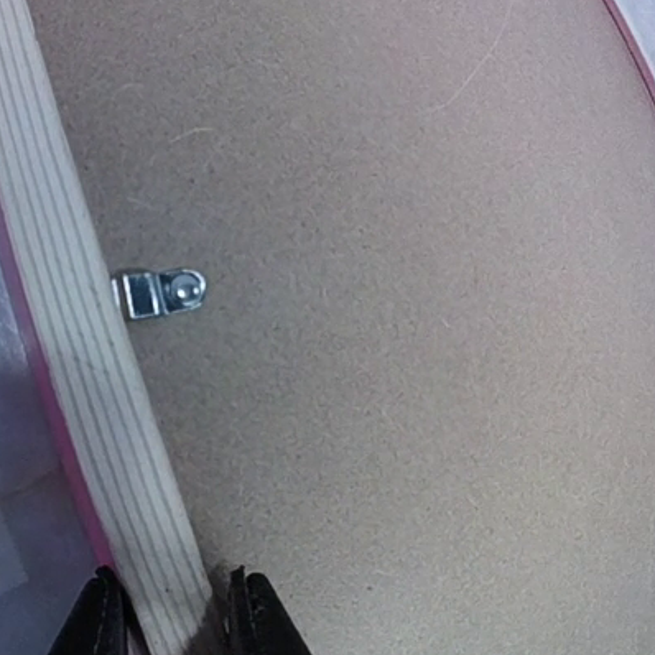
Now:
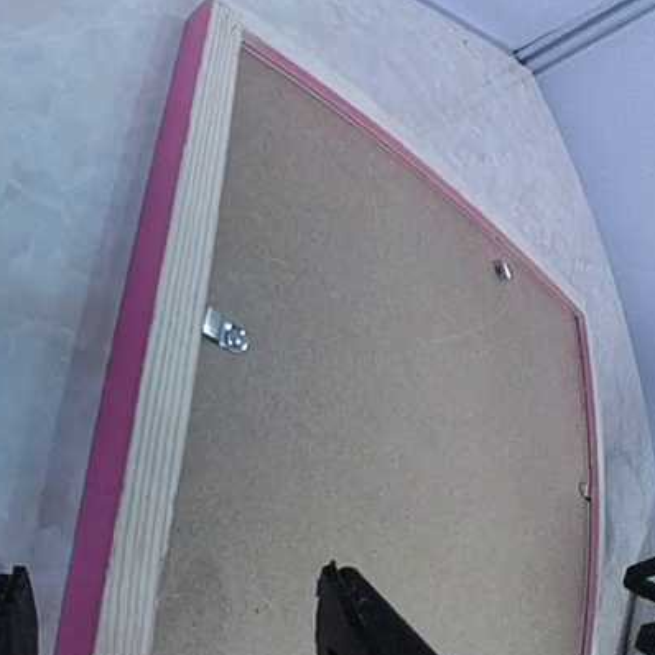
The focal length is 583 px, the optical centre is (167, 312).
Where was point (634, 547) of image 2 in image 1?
out of view
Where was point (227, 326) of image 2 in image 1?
moved
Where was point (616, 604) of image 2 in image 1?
out of view
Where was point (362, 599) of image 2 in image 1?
on the gripper
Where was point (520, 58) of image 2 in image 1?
out of view
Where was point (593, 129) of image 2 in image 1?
out of view
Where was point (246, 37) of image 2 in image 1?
out of view
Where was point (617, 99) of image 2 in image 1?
out of view
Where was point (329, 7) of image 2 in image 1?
out of view
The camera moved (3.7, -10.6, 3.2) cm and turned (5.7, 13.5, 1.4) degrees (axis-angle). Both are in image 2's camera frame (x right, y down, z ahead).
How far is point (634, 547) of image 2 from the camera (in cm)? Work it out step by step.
Match in image 1: out of view, so can't triangulate
Depth by eye ≈ 36.0 cm
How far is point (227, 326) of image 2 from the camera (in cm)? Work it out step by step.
Match in image 1: it moved, so can't triangulate
Depth by eye ≈ 15.8 cm
